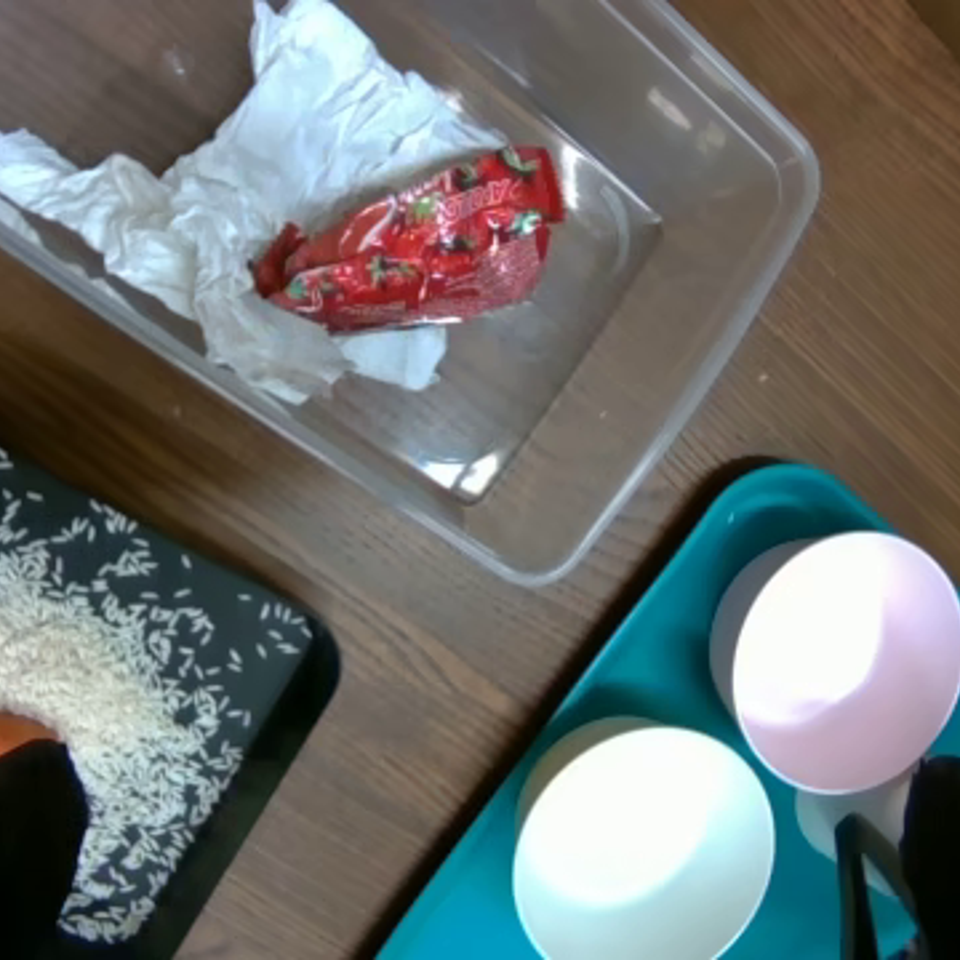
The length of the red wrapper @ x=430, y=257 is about 4.4 inches.
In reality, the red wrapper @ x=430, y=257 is 1.9 inches wide.
